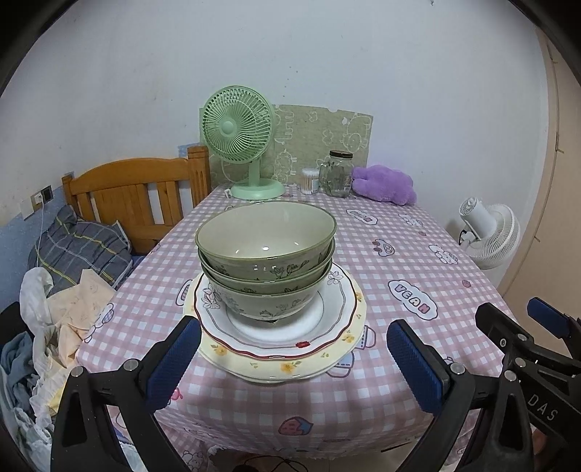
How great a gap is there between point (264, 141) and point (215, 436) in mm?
585

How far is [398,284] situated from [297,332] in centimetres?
20.6

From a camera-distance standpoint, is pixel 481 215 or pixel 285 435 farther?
pixel 481 215

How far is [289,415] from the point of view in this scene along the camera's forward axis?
17.1cm

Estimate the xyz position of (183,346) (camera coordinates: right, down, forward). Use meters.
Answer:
(-0.048, 0.041, 0.085)

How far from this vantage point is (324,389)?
195mm

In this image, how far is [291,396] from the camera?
0.188m

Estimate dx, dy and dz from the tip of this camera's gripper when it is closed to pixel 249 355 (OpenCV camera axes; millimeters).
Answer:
(-37, 52, 45)

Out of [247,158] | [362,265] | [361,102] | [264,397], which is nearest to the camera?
[264,397]

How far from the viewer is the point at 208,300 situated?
229mm

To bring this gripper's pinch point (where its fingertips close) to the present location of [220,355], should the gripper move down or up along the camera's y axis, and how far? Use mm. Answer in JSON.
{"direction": "down", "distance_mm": 55}

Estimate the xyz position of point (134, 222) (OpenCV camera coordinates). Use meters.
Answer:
(-0.737, -0.146, 0.840)

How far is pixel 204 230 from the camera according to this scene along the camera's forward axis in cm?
20.2

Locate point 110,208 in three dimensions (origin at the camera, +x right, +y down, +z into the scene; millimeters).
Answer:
(-882, -217, 794)

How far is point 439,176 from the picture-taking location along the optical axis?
0.707 metres

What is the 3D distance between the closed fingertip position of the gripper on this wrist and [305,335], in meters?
0.103

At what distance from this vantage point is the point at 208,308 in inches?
8.59

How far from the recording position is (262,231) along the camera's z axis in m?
0.244

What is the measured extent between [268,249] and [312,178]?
0.475 metres

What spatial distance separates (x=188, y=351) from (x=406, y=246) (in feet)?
1.547

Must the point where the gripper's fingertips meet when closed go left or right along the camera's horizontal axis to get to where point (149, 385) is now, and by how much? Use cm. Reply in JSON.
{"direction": "left", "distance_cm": 4.9}

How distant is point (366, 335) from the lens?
255mm

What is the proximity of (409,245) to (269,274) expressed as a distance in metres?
0.405

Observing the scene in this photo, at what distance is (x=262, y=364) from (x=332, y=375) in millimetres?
84

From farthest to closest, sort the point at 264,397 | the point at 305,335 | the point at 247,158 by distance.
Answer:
the point at 247,158, the point at 305,335, the point at 264,397

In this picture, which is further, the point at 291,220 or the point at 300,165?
the point at 300,165

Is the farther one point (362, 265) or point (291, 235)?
point (362, 265)
